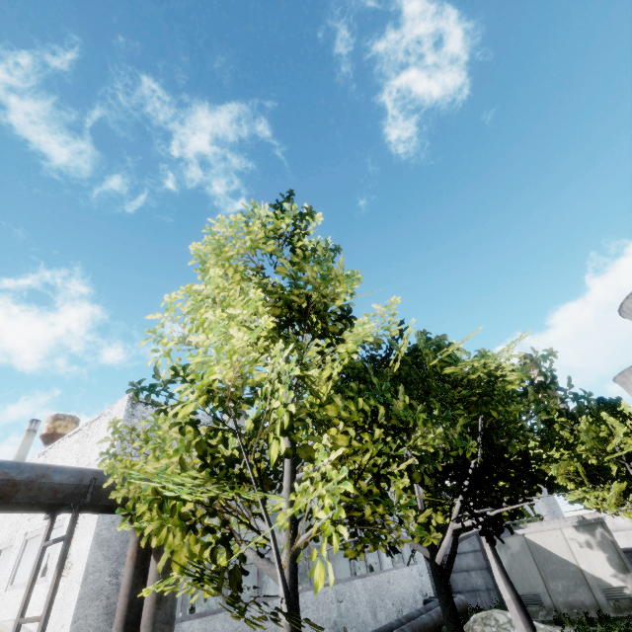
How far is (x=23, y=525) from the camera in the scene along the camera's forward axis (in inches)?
388

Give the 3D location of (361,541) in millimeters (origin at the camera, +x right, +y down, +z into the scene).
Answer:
(587, 2884, 4039)

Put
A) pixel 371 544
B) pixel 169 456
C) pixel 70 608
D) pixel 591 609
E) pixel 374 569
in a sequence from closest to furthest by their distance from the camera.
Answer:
pixel 371 544 < pixel 169 456 < pixel 70 608 < pixel 591 609 < pixel 374 569

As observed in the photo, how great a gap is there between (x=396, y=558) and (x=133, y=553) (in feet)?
59.0

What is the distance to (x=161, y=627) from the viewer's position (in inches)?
222

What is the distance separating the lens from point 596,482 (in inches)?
685

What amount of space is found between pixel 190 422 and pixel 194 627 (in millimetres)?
8655

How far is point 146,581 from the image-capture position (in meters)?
6.55

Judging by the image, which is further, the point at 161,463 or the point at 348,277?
the point at 348,277

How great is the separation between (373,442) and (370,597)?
13.6m

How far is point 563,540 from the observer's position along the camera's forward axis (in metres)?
15.2

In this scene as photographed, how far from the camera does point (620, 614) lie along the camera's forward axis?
1330cm

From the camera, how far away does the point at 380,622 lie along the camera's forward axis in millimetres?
13195

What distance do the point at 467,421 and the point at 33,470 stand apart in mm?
8063

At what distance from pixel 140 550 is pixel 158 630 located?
1.61 meters

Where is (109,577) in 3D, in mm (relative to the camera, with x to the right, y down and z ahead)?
(-4619, 5831, 7055)

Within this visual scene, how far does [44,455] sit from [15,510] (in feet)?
24.2

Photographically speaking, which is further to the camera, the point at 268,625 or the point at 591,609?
the point at 591,609

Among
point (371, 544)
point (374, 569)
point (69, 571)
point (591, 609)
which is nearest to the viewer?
point (371, 544)

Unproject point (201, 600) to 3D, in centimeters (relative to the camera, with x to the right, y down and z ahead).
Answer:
(-516, 1289, 1430)

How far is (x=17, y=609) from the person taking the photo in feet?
25.6

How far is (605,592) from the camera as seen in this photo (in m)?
13.8

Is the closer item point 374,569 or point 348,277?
point 348,277
